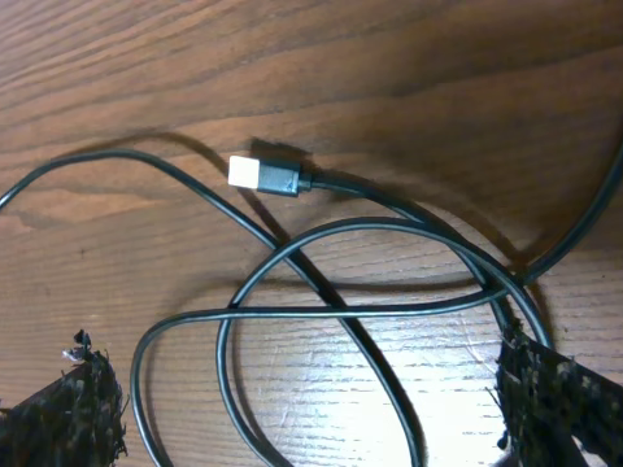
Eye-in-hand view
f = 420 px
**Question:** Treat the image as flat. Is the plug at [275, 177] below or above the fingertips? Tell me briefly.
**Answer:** In the image, the plug at [275, 177] is above the fingertips.

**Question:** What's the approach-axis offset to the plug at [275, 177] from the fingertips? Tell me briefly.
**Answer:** Along the tool axis, the plug at [275, 177] sits beyond the tool tip by 92 mm.

